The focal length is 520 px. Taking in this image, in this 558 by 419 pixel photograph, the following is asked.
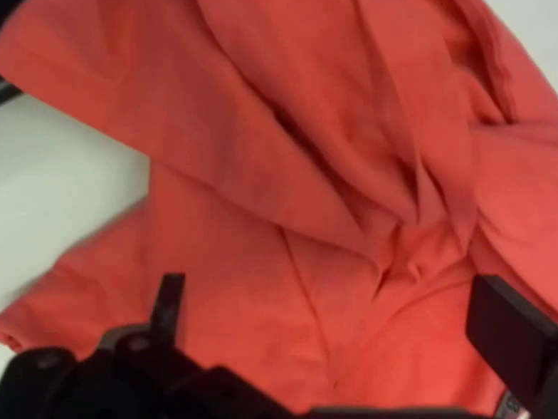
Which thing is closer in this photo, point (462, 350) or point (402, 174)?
point (402, 174)

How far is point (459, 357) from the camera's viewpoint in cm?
29.7

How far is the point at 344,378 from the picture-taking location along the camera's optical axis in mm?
294

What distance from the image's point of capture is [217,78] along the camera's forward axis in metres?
0.243

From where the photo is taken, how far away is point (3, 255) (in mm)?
273

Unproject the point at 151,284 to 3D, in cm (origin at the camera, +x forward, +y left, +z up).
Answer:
(26.0, 6.5, -3.8)

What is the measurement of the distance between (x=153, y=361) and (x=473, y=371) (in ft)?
0.787

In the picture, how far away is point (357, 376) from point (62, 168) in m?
0.198

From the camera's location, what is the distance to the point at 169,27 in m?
0.244

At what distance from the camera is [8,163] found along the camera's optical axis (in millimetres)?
268

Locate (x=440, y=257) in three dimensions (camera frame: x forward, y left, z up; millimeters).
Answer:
(271, -80, -24)

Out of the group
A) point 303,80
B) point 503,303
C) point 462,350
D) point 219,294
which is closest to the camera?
point 503,303

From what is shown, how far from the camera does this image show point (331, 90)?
242mm

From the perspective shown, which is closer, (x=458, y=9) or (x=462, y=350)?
(x=458, y=9)

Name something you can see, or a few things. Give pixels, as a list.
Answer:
- peach cloth [262,183]

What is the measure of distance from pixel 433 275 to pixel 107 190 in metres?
0.177

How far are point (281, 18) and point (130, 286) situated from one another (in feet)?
0.489

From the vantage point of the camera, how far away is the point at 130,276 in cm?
26.4
